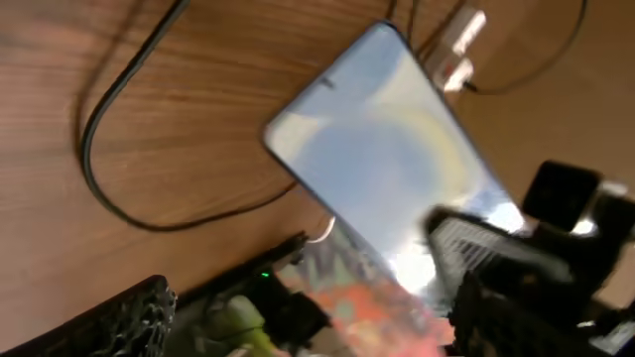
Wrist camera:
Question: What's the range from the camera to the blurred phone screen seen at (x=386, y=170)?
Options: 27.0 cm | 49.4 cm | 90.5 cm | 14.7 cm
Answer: 14.7 cm

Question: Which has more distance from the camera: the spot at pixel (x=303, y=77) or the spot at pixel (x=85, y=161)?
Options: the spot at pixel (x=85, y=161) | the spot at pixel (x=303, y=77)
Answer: the spot at pixel (x=303, y=77)

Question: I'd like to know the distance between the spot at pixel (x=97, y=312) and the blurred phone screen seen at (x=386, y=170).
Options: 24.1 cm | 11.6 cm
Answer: 11.6 cm

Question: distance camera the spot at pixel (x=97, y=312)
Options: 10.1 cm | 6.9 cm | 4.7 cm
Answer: 6.9 cm

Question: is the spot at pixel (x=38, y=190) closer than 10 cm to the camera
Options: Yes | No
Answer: No

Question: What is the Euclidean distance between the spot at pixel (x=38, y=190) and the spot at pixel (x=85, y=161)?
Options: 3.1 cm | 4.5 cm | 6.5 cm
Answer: 3.1 cm

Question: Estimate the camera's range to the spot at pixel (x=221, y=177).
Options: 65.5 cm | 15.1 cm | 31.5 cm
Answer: 31.5 cm

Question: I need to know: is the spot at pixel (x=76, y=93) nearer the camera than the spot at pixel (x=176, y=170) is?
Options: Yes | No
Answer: Yes

